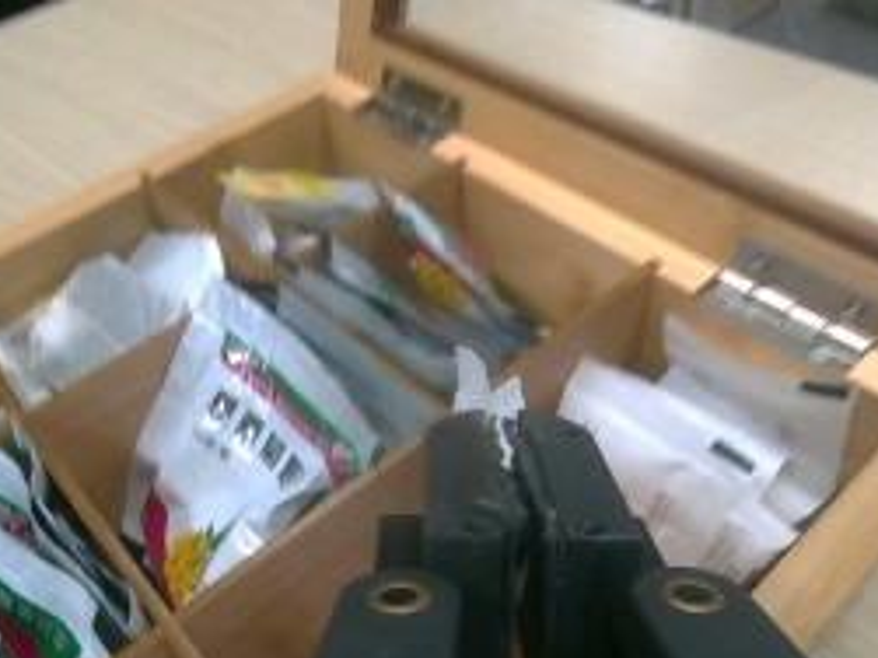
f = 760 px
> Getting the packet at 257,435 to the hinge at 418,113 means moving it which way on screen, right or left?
Right
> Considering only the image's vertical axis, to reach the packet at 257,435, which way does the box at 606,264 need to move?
Down
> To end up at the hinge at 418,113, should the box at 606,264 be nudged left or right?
Left
